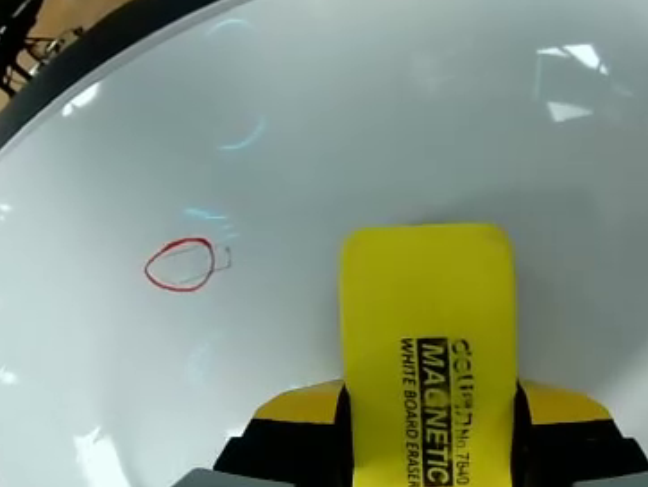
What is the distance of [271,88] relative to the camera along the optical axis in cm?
16.3

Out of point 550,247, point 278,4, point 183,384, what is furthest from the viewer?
point 278,4

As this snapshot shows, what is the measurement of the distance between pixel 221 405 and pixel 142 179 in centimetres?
11.2

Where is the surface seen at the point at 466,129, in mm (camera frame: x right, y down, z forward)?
(53, -44, 132)

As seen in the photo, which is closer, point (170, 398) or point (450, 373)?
point (450, 373)

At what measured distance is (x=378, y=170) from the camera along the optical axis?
13.9cm

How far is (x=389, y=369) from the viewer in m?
0.096

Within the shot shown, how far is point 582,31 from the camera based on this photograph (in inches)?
4.94

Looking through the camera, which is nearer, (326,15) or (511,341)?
(511,341)

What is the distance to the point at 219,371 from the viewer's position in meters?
0.142

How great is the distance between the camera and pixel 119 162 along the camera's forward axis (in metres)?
0.185

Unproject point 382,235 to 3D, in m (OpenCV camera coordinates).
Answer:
(0.016, -0.002, 0.103)

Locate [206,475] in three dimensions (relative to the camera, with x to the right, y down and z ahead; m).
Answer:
(-0.028, 0.047, 0.065)

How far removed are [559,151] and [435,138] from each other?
49mm

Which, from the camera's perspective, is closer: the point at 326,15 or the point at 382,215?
the point at 382,215

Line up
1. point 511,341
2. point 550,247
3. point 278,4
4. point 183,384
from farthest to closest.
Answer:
point 278,4 → point 183,384 → point 550,247 → point 511,341

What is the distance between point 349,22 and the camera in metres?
0.160

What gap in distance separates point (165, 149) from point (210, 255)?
63mm

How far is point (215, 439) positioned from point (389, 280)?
0.103 m

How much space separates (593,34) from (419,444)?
0.612 ft

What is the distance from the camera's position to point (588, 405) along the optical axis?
0.238 feet

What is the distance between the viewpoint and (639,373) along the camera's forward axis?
0.095 m

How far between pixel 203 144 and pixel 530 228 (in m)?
0.145
